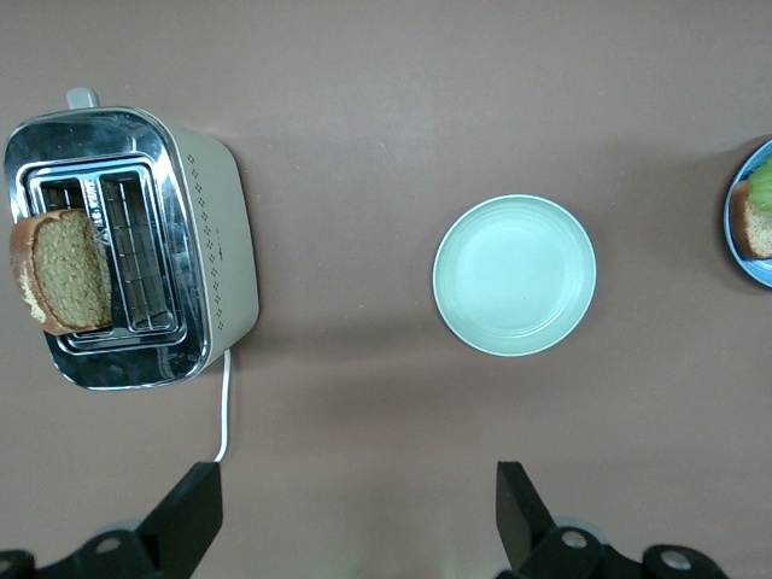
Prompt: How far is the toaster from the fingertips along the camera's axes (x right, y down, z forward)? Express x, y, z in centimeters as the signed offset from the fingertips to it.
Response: (-18.9, -15.5, 23.4)

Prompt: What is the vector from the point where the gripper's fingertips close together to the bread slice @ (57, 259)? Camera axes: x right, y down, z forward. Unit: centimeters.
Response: (-26.6, -9.1, 22.1)

